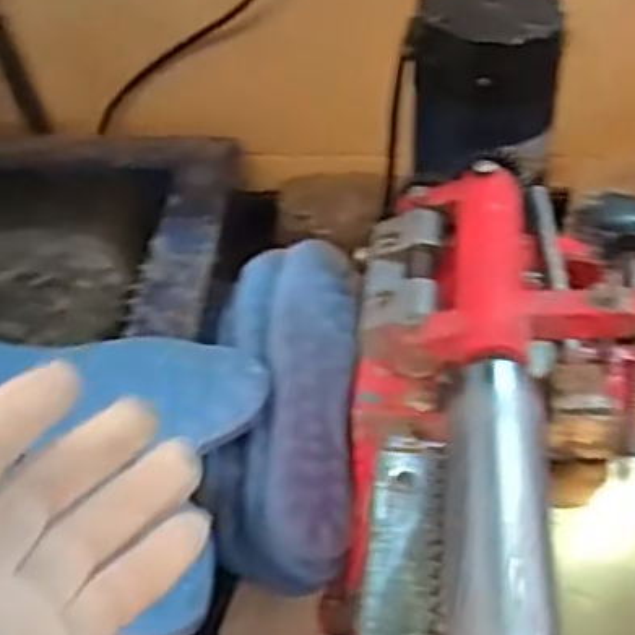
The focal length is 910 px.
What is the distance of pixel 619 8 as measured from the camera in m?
0.65

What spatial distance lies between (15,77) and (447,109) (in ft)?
1.21

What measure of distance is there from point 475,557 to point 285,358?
11.70 inches

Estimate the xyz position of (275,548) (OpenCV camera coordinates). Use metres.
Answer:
(-0.021, 0.128, 0.532)

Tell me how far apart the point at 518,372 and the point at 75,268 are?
15.17 inches

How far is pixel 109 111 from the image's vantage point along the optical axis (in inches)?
29.72

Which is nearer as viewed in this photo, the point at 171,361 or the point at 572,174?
the point at 171,361

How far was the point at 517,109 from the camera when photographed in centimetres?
51.4

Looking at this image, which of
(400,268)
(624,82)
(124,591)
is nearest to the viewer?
(124,591)

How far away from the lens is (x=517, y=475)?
1.103ft

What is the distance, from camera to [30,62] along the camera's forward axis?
0.73 m

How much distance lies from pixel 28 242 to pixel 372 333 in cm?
34.8

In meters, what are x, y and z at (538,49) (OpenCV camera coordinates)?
(0.124, -0.152, 0.495)

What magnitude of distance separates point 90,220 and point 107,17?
16.2 cm

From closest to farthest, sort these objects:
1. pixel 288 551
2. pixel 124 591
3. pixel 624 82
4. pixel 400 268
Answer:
pixel 124 591 → pixel 400 268 → pixel 288 551 → pixel 624 82

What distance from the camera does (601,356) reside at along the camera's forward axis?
0.42m

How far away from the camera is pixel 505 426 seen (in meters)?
0.35

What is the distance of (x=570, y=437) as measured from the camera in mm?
387

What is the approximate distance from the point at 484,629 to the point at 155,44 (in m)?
0.61

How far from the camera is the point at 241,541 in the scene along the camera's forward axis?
564mm

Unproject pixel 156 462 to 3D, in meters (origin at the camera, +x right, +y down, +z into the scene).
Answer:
(-0.053, 0.049, 0.335)

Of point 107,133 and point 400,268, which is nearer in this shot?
point 400,268

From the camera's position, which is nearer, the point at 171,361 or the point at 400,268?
the point at 400,268
